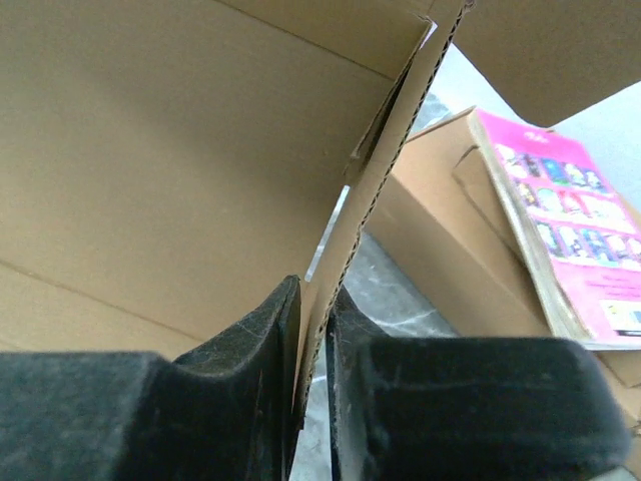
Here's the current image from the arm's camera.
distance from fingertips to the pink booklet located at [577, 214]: 9.3 in
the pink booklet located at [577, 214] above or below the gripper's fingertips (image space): above
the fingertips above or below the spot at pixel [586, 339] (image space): above
